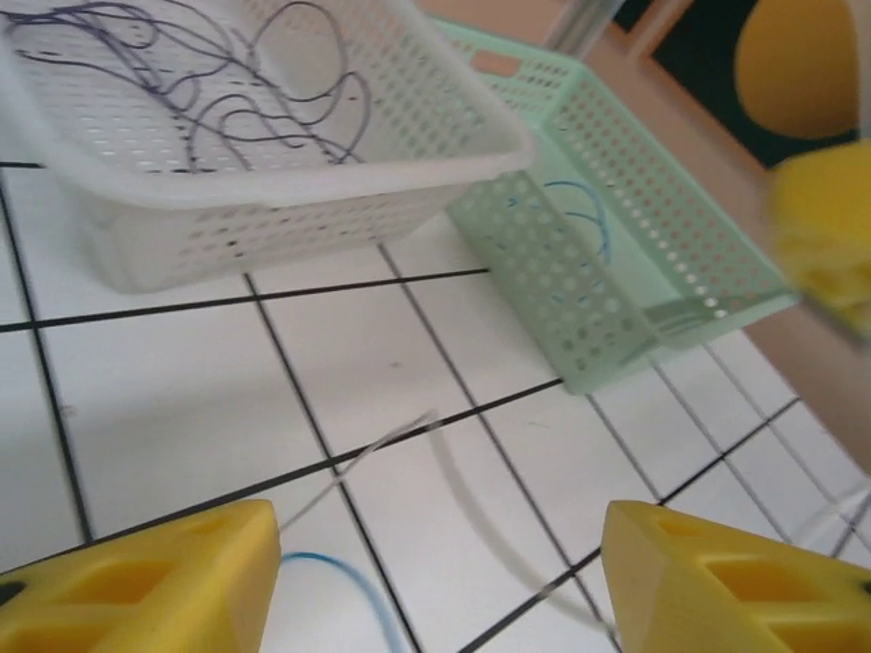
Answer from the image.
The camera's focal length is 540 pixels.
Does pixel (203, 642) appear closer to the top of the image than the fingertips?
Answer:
no
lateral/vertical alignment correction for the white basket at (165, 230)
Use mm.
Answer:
102 millimetres left, 16 millimetres up
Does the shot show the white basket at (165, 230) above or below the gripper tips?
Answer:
above
